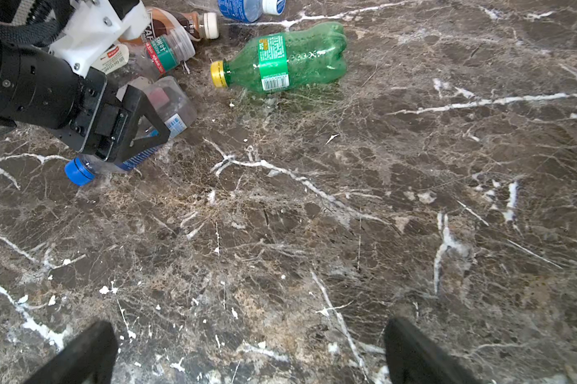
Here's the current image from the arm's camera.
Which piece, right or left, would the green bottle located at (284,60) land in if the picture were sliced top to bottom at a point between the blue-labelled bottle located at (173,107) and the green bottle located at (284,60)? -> right
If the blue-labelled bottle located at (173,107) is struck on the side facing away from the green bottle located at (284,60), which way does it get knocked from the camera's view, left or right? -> right
